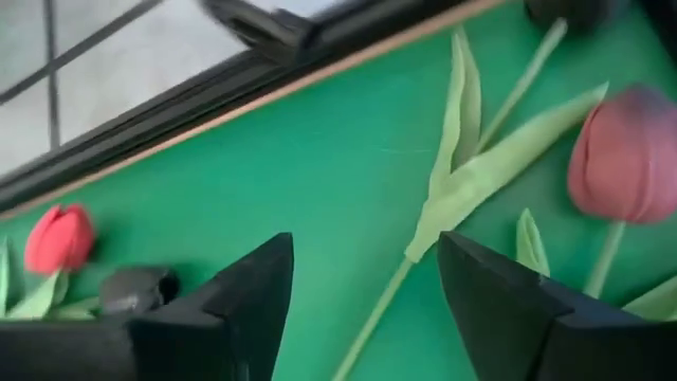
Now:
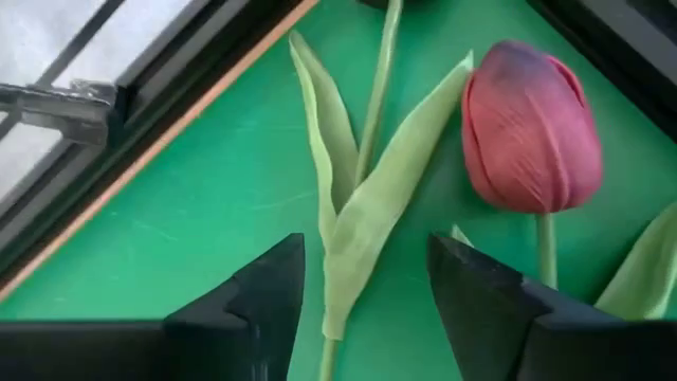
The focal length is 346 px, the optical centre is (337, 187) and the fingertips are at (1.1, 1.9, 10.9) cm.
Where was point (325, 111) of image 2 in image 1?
[466, 93]
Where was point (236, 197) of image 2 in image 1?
[365, 136]
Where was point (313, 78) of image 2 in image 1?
[465, 66]
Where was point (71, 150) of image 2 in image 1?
[252, 60]
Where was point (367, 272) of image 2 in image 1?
[462, 216]
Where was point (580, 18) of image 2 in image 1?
out of view
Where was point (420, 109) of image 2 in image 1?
[546, 116]
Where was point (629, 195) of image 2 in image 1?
out of view
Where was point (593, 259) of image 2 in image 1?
[642, 272]
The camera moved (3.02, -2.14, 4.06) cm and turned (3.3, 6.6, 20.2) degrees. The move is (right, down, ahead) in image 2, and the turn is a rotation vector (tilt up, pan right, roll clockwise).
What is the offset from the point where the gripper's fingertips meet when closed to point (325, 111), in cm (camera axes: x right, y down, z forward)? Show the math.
Same point in image 1: (466, 93)
Lens distortion: small
Corrected for the turn = (466, 93) rotated by (-3.3, -6.6, -20.2) degrees = (387, 86)
Parallax in x = 387 - 325 = 62 px
Pixels from centre = 387 - 337 = 50 px
Depth = (focal length × move right - pixels from centre × move ahead) / parallax = (346 × 3.02 - 50 × 4.06) / 62 = (1044.92 - 203) / 62 = 841.92 / 62 = 13.6 cm
Right of the camera = (x - centre x) × depth / focal length = (325 - 337) × 13.6 / 346 = -0.5 cm
Down from the camera = (y - centre y) × depth / focal length = (111 - 187) × 13.6 / 346 = -3.0 cm
From the fingertips = (right, down, depth) - fingertips = (-0.5, -3.0, 13.6) - (1.1, 1.9, 10.9) = (-1.6, -4.9, 2.7) cm
Would closing now pinch that exact spot? no
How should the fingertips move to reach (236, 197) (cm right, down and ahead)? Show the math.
Same point in image 1: (365, 136)
Lens distortion: small
Corrected for the turn = (365, 136) rotated by (-3.3, -6.6, -20.2) degrees = (310, 156)
Parallax in x = 310 - 236 = 74 px
Pixels from centre = 310 - 337 = -27 px
Depth = (focal length × move right - pixels from centre × move ahead) / parallax = (346 × 3.02 - (-27) × 4.06) / 74 = (1044.92 - (-109.62)) / 74 = 1154.54 / 74 = 15.6 cm
Right of the camera = (x - centre x) × depth / focal length = (236 - 337) × 15.6 / 346 = -4.6 cm
Down from the camera = (y - centre y) × depth / focal length = (197 - 187) × 15.6 / 346 = 0.5 cm
From the fingertips = (right, down, depth) - fingertips = (-4.6, 0.5, 15.6) - (1.1, 1.9, 10.9) = (-5.7, -1.4, 4.7) cm
Would closing now pinch that exact spot? no
